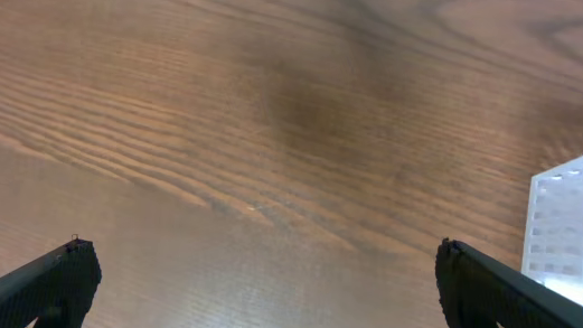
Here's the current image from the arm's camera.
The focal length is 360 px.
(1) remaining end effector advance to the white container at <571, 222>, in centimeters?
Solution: 12.3 cm
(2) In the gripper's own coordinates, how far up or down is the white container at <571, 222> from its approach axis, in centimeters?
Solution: 9.0 cm down
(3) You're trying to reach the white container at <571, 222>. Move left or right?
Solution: right
